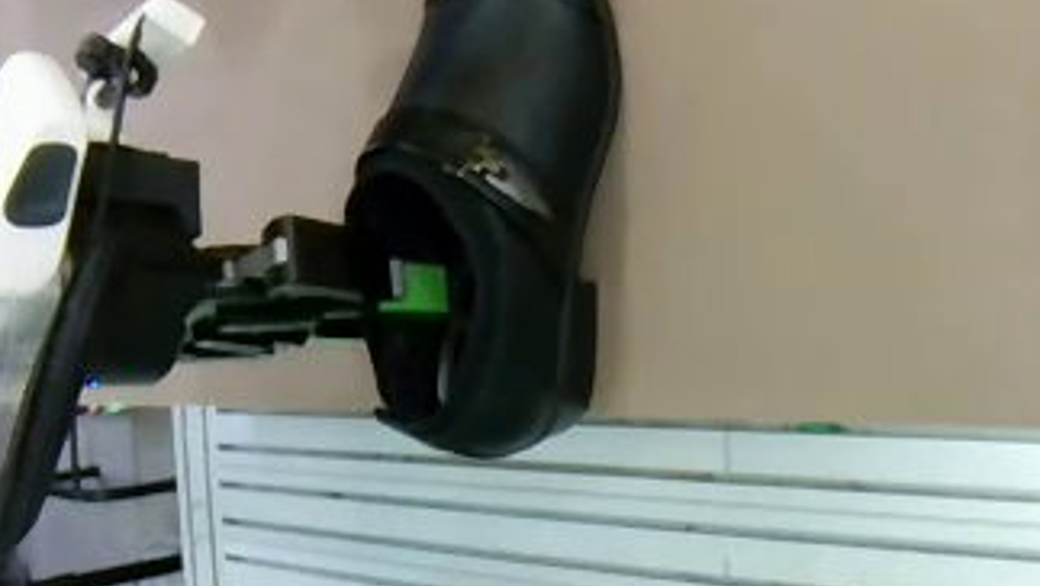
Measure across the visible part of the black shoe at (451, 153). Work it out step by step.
Actual span: about 10.0 cm
Edges: (367, 146), (601, 167)
Span in the image = sqrt((601 - 367)^2 + (167 - 146)^2) = 235 px
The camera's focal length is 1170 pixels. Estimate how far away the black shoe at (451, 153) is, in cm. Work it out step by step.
Depth = focal length * actual span / span in the image = 1170 * 10.0 / 235 = 49.8 cm
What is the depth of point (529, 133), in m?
0.467
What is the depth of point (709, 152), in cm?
48.4
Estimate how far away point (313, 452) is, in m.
0.844
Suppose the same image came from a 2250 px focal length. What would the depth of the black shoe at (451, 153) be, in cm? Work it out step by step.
Depth = focal length * actual span / span in the image = 2250 * 10.0 / 235 = 95.7 cm
